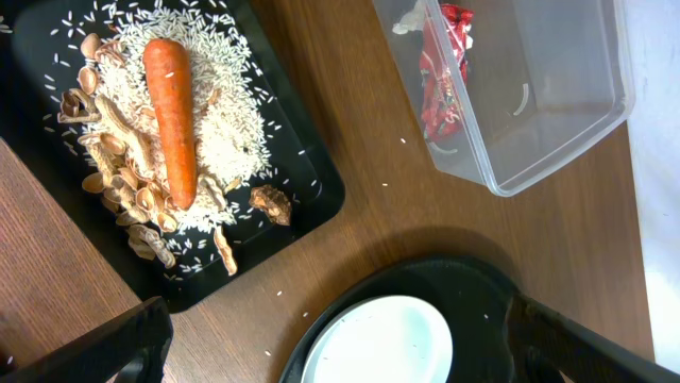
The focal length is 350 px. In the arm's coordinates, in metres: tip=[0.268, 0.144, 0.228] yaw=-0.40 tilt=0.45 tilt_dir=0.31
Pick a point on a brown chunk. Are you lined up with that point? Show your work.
Brown chunk: pixel (270, 201)
Spot straight below the gripper: (250, 188)
Offset right in the image ≈ 0.015 m
Offset up in the image ≈ -0.010 m
Image right, in the arm's axes = (cos(yaw), sin(yaw)) = (cos(-0.40), sin(-0.40)) = (0.921, -0.389)
Image up, in the arm's axes = (-sin(yaw), cos(yaw)) = (0.389, 0.921)
Move = offset right * image right + offset up * image up = 0.015 * (0.921, -0.389) + (-0.010) * (0.389, 0.921) = (0.010, -0.015) m
Target = tip + move = (0.268, 0.144) + (0.010, -0.015) = (0.278, 0.129) m
Length of the move = sqrt(0.010^2 + (-0.015)^2) = 0.018 m
Lined up (within 0.02 m)? 0.018 < 0.02, so yes
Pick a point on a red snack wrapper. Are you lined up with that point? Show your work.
Red snack wrapper: pixel (440, 115)
Spot straight below the gripper: (250, 188)
Offset right in the image ≈ 0.165 m
Offset up in the image ≈ 0.067 m
Image right, in the arm's axes = (cos(yaw), sin(yaw)) = (cos(-0.40), sin(-0.40)) = (0.921, -0.389)
Image up, in the arm's axes = (-sin(yaw), cos(yaw)) = (0.389, 0.921)
Move = offset right * image right + offset up * image up = 0.165 * (0.921, -0.389) + 0.067 * (0.389, 0.921) = (0.178, -0.002) m
Target = tip + move = (0.268, 0.144) + (0.178, -0.002) = (0.446, 0.142) m
Length of the move = sqrt(0.178^2 + (-0.002)^2) = 0.178 m
Lined up (within 0.02 m)? 0.178 >= 0.02, so no
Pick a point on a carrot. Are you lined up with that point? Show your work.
Carrot: pixel (166, 56)
Spot straight below the gripper: (250, 188)
Offset right in the image ≈ -0.060 m
Offset up in the image ≈ 0.104 m
Image right, in the arm's axes = (cos(yaw), sin(yaw)) = (cos(-0.40), sin(-0.40)) = (0.921, -0.389)
Image up, in the arm's axes = (-sin(yaw), cos(yaw)) = (0.389, 0.921)
Move = offset right * image right + offset up * image up = -0.060 * (0.921, -0.389) + 0.104 * (0.389, 0.921) = (-0.015, 0.119) m
Target = tip + move = (0.268, 0.144) + (-0.015, 0.119) = (0.253, 0.263) m
Length of the move = sqrt((-0.015)^2 + 0.119^2) = 0.120 m
Lined up (within 0.02 m)? 0.120 >= 0.02, so no
